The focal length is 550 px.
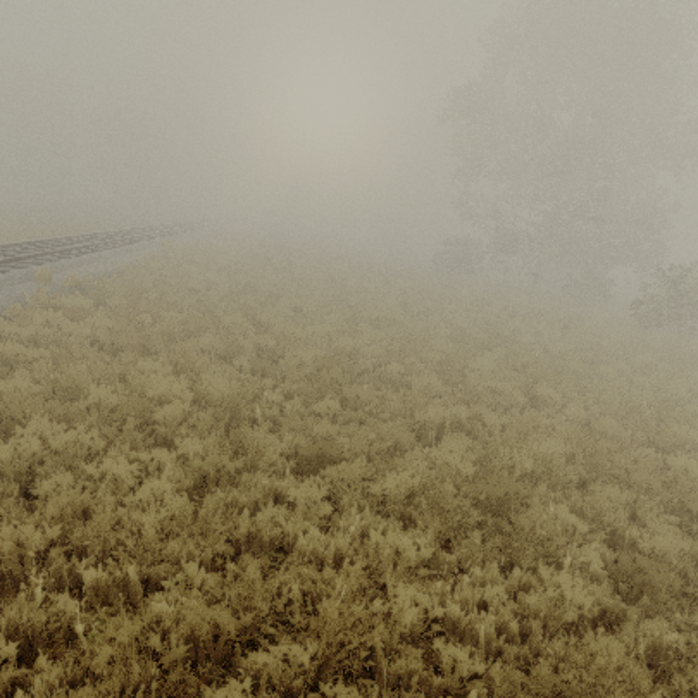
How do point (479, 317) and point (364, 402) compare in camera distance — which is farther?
point (479, 317)

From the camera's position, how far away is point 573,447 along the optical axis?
8632mm

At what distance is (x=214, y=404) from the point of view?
8.37m

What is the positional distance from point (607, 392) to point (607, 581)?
7.43 m

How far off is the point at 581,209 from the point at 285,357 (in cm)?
2644

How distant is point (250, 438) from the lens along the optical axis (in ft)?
22.0

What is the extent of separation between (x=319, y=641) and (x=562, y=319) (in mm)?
19727

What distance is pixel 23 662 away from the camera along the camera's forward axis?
373 cm

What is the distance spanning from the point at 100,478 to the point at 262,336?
6944 mm

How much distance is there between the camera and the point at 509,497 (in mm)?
6372

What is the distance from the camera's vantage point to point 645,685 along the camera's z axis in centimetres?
375

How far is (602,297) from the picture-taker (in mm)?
32977

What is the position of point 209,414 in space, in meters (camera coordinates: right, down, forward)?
(-1.88, 0.91, 7.32)

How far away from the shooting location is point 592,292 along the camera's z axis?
32.4m

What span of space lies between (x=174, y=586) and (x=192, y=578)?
0.64ft

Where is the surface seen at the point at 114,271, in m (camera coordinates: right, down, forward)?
(-8.06, -2.56, 19.23)

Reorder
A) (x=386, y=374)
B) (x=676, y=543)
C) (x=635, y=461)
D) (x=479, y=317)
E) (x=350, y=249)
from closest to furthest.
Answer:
(x=676, y=543) → (x=635, y=461) → (x=386, y=374) → (x=479, y=317) → (x=350, y=249)

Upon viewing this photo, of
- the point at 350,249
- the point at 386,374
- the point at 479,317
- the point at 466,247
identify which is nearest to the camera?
the point at 386,374

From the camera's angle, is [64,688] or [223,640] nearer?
[64,688]

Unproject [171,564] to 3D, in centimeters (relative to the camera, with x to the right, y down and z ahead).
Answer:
(-162, 197, 480)

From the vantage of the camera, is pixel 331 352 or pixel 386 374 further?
pixel 331 352

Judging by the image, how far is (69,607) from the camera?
3.94 metres
